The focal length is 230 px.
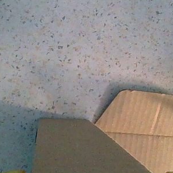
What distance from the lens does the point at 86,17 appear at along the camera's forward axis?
226 mm

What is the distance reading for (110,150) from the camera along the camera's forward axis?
0.117m

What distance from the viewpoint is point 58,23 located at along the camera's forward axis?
220 mm

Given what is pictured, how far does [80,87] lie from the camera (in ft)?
0.743

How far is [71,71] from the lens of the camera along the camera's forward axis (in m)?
0.224

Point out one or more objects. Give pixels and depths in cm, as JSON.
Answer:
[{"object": "box", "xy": [97, 164], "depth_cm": 9.4}]

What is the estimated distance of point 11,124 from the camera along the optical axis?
0.212 metres

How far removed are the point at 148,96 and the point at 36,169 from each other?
0.587 ft

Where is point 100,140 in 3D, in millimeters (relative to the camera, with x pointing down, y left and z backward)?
(34, -9, -141)

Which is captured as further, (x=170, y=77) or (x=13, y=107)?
(x=170, y=77)

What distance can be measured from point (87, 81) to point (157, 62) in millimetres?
81

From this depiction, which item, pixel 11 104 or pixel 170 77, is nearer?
pixel 11 104

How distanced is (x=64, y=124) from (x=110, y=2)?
0.428 ft

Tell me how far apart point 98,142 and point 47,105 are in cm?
9.8

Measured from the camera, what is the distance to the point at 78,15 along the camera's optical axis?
22.5 centimetres

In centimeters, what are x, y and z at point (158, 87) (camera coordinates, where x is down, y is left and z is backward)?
(0.1, -8.0, -24.7)

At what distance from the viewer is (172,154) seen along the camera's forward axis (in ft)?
0.828
